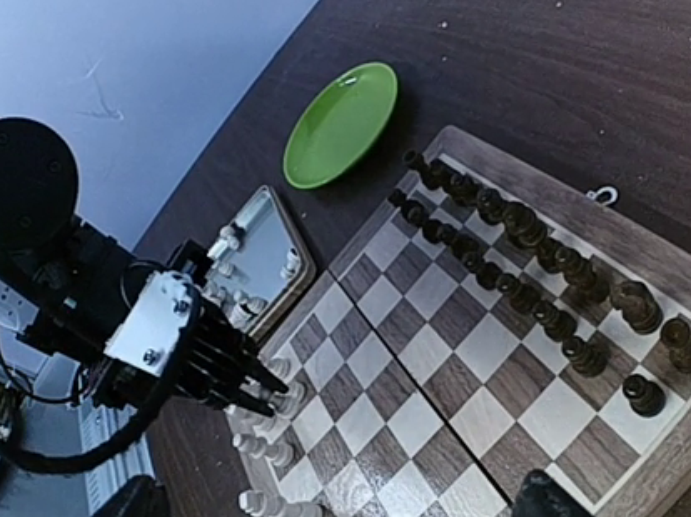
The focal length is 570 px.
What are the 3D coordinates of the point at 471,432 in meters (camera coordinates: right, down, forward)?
(0.065, 0.091, 0.281)

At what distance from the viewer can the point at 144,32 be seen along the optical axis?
0.771m

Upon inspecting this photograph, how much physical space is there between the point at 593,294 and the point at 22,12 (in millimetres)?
819

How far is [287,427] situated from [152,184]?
0.607 meters

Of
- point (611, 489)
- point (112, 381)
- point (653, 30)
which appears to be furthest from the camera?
point (653, 30)

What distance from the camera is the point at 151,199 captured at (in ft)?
2.887

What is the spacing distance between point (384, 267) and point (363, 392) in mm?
88

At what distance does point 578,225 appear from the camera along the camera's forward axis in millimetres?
292

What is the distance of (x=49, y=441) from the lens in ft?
2.450

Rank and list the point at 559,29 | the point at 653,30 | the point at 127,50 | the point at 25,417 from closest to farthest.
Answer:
the point at 653,30, the point at 559,29, the point at 127,50, the point at 25,417

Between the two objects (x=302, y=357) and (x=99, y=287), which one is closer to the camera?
(x=99, y=287)

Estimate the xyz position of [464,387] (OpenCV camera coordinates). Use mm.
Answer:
(64, 70, 297)

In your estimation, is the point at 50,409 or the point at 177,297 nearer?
the point at 177,297

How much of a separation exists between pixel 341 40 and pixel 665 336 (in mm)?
581

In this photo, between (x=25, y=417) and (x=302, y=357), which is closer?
(x=302, y=357)

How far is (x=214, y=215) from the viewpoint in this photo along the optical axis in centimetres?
69.6

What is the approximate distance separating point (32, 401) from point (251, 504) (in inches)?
30.97

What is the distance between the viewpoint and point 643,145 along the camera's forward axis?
12.17 inches

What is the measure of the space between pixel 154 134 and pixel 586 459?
30.92 inches

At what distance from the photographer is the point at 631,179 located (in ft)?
1.005

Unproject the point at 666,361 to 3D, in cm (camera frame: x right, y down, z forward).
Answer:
(14.3, 4.9, 22.4)

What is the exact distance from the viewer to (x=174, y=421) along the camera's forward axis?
1.761 feet

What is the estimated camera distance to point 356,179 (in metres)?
0.510
